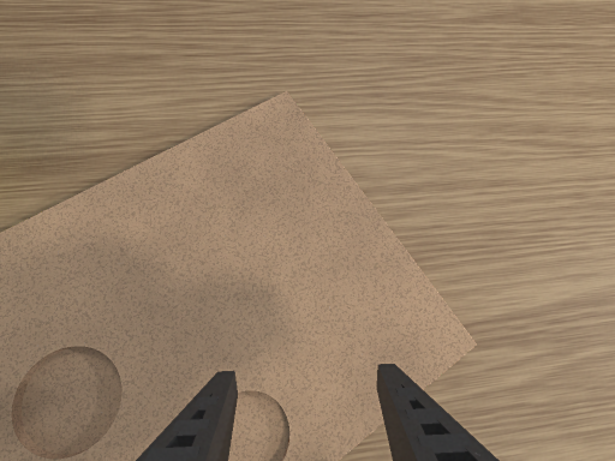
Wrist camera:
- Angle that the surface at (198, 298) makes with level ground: 0°
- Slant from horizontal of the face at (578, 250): 0°
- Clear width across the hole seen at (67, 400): 1.4 in
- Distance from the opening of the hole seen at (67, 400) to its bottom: 0.2 in
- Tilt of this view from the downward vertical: 18°
